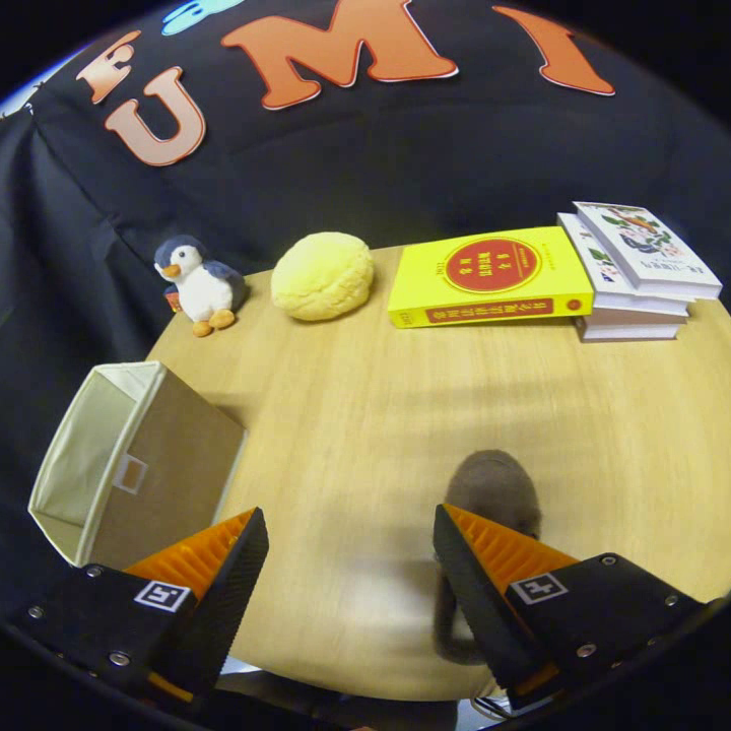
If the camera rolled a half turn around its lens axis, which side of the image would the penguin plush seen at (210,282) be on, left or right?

right

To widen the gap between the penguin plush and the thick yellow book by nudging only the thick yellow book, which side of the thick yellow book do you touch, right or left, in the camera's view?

left

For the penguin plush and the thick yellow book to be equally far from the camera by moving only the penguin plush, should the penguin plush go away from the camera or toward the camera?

toward the camera

